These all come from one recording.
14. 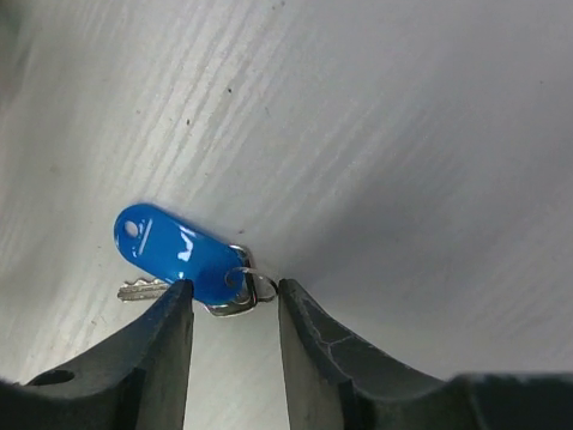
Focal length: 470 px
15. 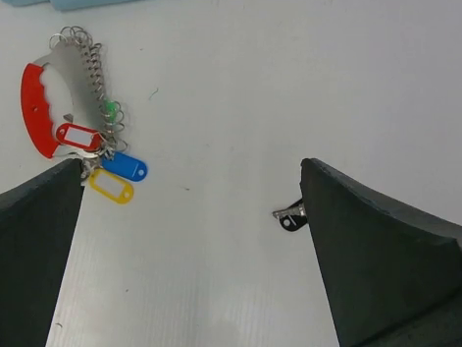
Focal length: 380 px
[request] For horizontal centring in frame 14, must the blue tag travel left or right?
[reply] right
